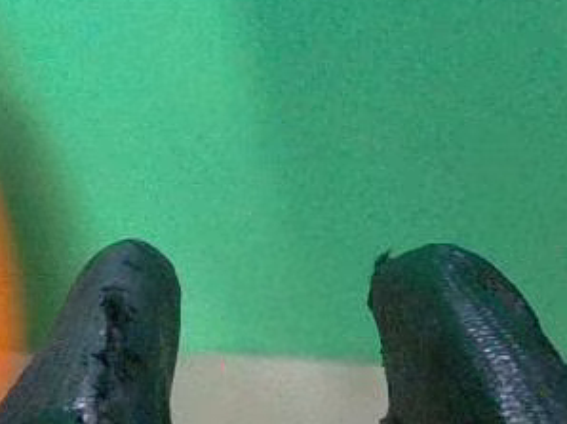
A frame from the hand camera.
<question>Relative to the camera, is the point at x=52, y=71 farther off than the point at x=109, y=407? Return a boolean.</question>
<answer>True</answer>
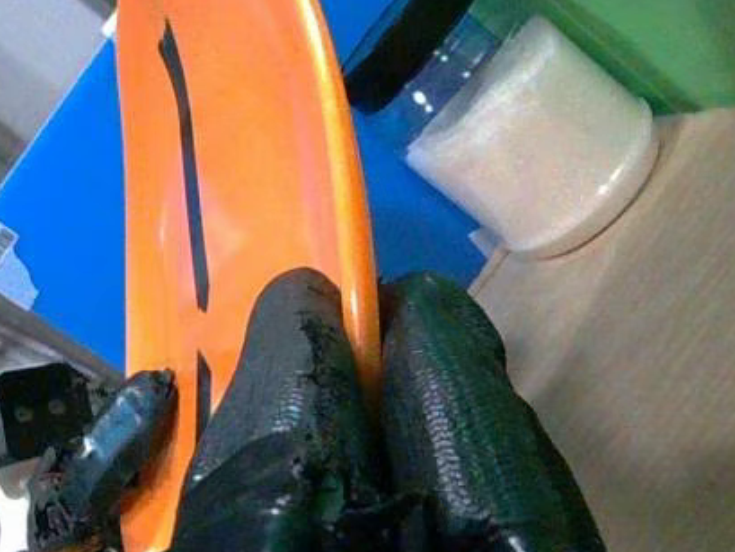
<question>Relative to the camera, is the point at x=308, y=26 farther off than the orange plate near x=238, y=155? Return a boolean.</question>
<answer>False</answer>
